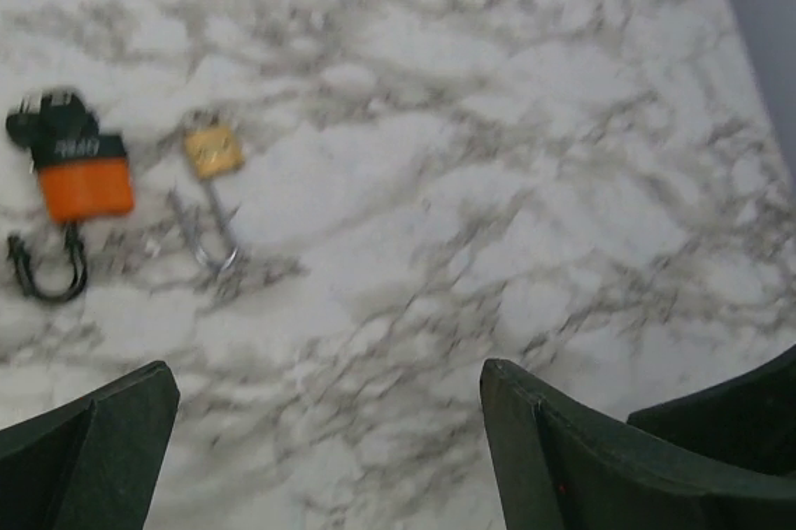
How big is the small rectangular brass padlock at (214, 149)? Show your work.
Physical size ~ 2.9 cm
Edge pixels: (189, 158), (237, 142)
Size in the image = sqrt((237 - 189)**2 + (158 - 142)**2) = 51 px
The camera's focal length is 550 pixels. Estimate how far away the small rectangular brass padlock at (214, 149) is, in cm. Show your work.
Depth = focal length * physical size / size in the image = 550 * 2.9 / 51 = 31.3 cm
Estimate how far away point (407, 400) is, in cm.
34.6
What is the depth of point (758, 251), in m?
0.527
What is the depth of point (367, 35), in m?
0.401
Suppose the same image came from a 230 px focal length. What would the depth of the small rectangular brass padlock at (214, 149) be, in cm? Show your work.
Depth = focal length * physical size / size in the image = 230 * 2.9 / 51 = 13.1 cm
